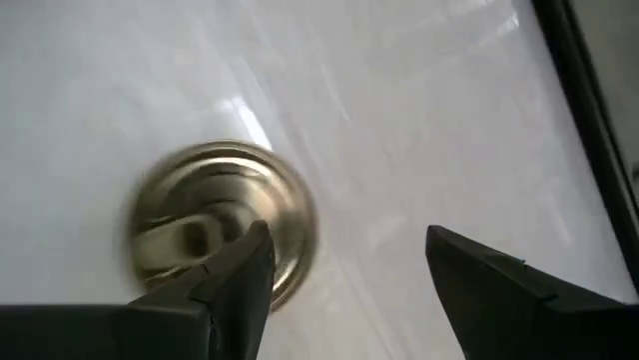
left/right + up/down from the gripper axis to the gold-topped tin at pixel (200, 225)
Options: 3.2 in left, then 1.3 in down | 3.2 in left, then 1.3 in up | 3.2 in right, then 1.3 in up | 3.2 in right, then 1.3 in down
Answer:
3.2 in left, then 1.3 in down
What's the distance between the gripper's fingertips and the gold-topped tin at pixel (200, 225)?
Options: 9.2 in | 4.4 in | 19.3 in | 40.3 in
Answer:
4.4 in
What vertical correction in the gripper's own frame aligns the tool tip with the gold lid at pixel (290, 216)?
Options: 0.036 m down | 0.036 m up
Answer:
0.036 m down
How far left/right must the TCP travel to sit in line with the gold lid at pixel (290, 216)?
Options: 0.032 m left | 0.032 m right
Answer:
0.032 m left
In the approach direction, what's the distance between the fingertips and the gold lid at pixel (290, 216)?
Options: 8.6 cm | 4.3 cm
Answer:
8.6 cm
